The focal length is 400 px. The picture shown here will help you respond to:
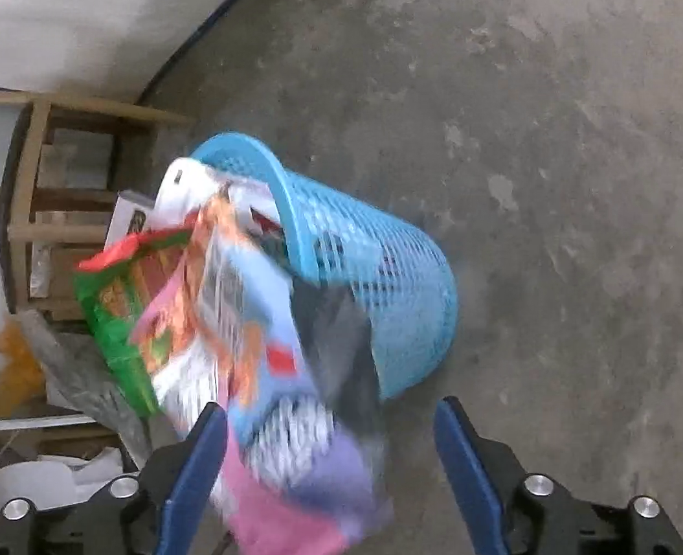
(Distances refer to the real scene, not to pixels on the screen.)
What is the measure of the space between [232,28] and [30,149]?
0.476 meters

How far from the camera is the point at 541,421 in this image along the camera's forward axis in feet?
0.890

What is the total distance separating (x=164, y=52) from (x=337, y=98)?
81.3cm

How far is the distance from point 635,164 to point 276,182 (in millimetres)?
250

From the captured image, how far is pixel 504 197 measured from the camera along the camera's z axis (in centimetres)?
30.6

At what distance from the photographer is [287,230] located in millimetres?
183

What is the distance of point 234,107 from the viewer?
0.666 meters

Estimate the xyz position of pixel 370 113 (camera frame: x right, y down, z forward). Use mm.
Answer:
(33, -185, 420)

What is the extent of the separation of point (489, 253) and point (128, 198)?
0.300 m

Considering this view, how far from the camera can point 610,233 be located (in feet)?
0.789

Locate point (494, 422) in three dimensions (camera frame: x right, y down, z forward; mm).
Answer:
(130, 119, 302)

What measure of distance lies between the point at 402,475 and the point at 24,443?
2025 mm

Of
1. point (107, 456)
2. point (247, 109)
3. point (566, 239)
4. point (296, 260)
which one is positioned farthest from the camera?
point (107, 456)

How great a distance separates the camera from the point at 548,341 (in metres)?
0.275

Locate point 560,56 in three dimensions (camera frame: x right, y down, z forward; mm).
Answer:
(183, -189, 260)

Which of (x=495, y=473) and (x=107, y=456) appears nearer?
(x=495, y=473)

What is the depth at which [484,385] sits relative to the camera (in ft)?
1.026

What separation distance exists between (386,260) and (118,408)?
1.178 meters

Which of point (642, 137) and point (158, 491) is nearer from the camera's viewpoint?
point (158, 491)

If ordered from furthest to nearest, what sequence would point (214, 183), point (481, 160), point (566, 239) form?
point (481, 160) > point (566, 239) > point (214, 183)

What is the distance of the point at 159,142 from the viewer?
1006 millimetres

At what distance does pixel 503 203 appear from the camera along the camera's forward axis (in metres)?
0.308

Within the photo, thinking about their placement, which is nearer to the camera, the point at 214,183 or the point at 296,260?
the point at 296,260
